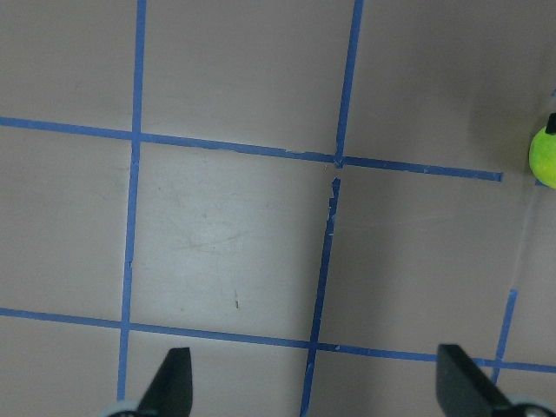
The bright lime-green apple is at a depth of 17 inches.
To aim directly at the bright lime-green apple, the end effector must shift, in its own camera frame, up.
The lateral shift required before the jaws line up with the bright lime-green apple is 11 inches to the right.
